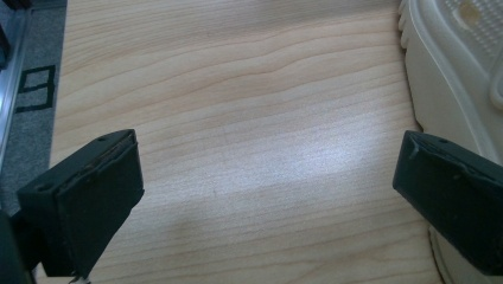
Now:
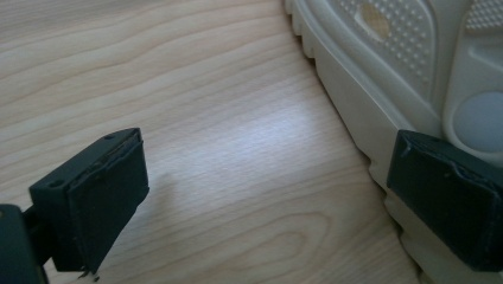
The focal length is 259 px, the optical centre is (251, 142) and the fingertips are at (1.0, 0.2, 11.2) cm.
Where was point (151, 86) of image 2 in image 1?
[292, 94]
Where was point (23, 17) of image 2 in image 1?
[191, 29]
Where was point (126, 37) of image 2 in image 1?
[270, 51]
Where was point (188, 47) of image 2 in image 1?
[322, 65]
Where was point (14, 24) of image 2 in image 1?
[185, 34]
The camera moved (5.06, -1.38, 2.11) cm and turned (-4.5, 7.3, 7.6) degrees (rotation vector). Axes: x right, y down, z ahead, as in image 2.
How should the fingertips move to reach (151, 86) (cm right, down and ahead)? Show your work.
Match in image 1: (292, 94)
Lens distortion: small
Without the rotation = (292, 94) rotated by (4.5, -7.3, -7.6) degrees = (251, 70)
Disparity in x = 251 − 151 = 100 px
Pixels from centre = 251 − 251 = 0 px
Depth = (focal length × move right − pixels from centre × move ahead) ÷ disparity = (259 × 5.06 − 0 × 2.11) ÷ 100 = (1310.54 − 0) ÷ 100 = 1310.54 ÷ 100 = 13.1 cm
Right of the camera = (x − centre x) × depth ÷ focal length = (151 − 251) × 13.1 ÷ 259 = -5.1 cm
Down from the camera = (y − centre y) × depth ÷ focal length = (86 − 142) × 13.1 ÷ 259 = -2.8 cm
Offset = (right, down, depth) − fingertips = (-5.1, -2.8, 13.1) − (1.0, 0.2, 11.2) = (-6.1, -3.0, 1.9) cm
Between the fingers? no
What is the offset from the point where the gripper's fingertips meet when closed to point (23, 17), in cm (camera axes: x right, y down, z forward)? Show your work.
Match in image 1: (191, 29)
Lens distortion: small
Without the rotation = (191, 29) rotated by (4.5, -7.3, -7.6) degrees = (135, 10)
Disparity in x = 135 − 23 = 112 px
Pixels from centre = 135 − 251 = -116 px
Depth = (focal length × move right − pixels from centre × move ahead) ÷ disparity = (259 × 5.06 − (-116) × 2.11) ÷ 112 = (1310.54 − (-244.76)) ÷ 112 = 1555.3 ÷ 112 = 13.9 cm
Right of the camera ≈ -12.4 cm
Down from the camera ≈ -6.8 cm
Offset = (right, down, depth) − fingertips = (-12.4, -6.8, 13.9) − (1.0, 0.2, 11.2) = (-13.4, -7.0, 2.7) cm
Between the fingers? no
